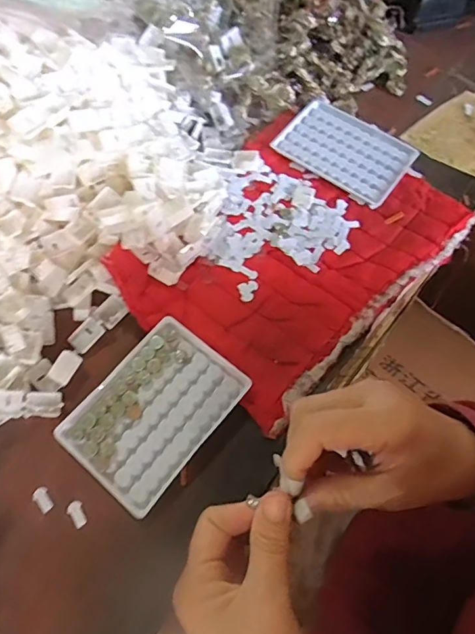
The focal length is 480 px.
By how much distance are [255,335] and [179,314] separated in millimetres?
68

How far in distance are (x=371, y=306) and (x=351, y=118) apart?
230mm

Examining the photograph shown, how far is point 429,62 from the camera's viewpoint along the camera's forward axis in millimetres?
586

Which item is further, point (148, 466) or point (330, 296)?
point (330, 296)

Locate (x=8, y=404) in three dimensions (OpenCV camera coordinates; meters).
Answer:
(-0.174, 0.066, 0.354)

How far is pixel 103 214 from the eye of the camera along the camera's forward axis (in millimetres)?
391

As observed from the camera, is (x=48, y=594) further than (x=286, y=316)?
No

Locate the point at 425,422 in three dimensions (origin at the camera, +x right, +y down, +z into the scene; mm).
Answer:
(106, 60, 279)

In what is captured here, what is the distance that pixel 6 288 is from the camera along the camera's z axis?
37.7 centimetres

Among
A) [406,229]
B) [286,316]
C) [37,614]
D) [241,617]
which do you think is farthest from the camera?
[406,229]

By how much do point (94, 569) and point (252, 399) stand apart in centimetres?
16.3

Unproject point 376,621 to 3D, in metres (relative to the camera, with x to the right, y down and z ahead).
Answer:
(0.096, 0.212, 0.347)

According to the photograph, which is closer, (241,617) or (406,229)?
(241,617)

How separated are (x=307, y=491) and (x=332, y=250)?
0.792ft

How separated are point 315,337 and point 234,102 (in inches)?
11.77

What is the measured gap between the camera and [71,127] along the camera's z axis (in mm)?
394

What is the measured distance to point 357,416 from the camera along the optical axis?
0.27m

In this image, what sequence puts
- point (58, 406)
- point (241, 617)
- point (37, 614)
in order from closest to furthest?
point (241, 617), point (37, 614), point (58, 406)

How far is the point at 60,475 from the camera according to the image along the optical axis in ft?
1.15

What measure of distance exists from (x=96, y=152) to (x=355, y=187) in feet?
0.82

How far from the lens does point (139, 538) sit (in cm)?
33.4

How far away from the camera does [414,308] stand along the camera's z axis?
2.239 feet

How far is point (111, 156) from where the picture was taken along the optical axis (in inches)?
15.86
